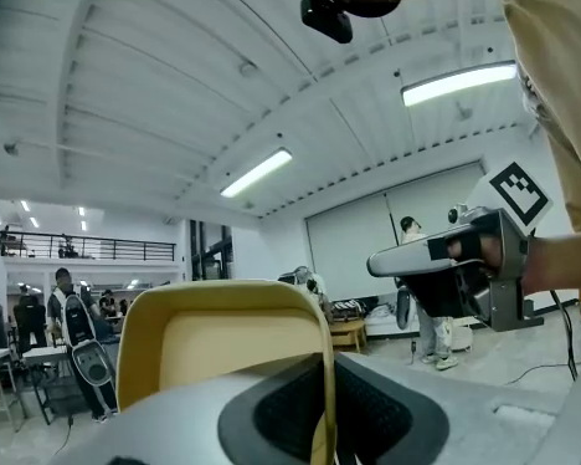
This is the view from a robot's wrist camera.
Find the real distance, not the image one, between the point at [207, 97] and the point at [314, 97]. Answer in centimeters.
It's about 97.9 cm.
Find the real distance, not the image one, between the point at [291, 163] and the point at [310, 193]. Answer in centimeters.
It's about 110.2 cm.
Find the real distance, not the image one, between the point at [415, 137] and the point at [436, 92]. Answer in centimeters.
It's about 120.3 cm.
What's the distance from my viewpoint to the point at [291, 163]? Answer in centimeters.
Approximately 272.3 cm.
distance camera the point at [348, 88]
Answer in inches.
Roughly 57.1 in.
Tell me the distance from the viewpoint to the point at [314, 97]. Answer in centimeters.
Maybe 157.5 cm.
